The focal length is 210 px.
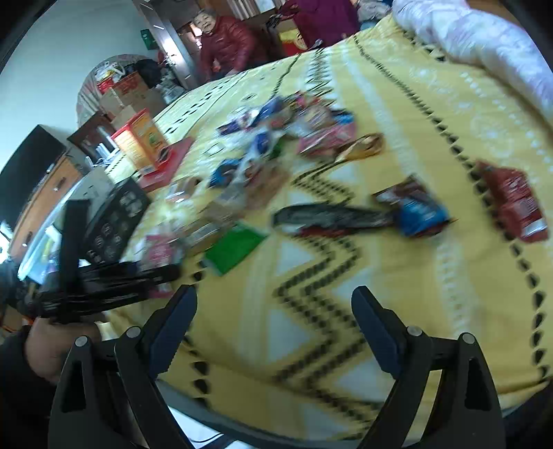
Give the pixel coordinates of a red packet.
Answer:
(515, 204)

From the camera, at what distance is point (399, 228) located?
160 mm

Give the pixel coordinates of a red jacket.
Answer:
(225, 41)

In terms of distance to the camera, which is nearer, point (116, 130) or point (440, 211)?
point (440, 211)

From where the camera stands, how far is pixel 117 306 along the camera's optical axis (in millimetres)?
137

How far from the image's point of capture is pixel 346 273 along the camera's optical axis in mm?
159

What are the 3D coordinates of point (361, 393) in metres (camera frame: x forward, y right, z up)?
(0.101, 0.056, -0.109)

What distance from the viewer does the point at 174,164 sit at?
0.41 meters

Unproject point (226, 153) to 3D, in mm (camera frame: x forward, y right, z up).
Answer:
(364, -90, 140)

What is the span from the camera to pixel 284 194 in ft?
0.81

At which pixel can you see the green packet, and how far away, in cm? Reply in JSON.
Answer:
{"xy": [235, 249], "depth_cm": 21.6}

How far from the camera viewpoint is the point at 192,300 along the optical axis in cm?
10.2

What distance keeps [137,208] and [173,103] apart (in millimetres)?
1077

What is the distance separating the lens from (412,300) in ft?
0.41

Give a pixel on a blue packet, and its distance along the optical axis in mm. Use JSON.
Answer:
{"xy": [418, 211], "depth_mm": 146}

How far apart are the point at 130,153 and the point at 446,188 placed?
21.49 inches

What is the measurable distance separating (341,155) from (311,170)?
0.142ft

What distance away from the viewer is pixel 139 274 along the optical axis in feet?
0.59

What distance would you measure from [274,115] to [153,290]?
11.91 inches

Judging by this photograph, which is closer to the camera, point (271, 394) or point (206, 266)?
point (271, 394)
